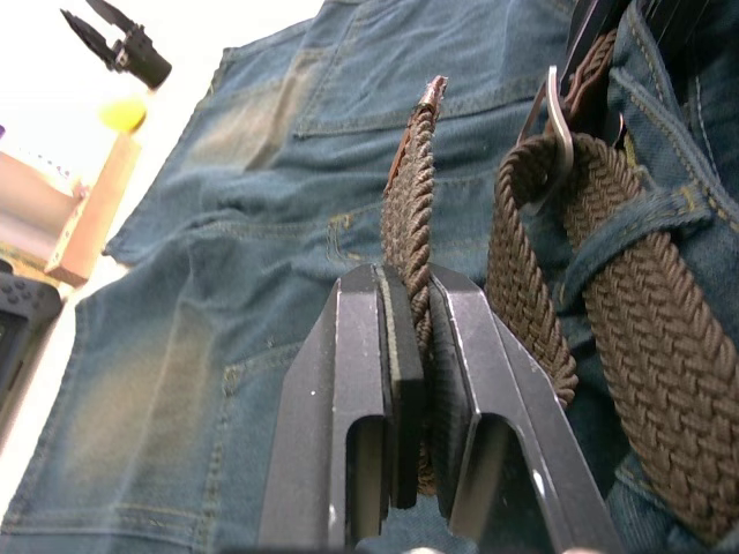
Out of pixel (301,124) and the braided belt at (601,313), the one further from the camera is pixel (301,124).
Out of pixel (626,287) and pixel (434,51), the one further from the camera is pixel (434,51).
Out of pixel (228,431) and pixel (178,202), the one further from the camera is pixel (178,202).
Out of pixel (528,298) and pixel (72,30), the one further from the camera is pixel (72,30).
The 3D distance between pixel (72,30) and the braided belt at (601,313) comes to 81 centimetres.
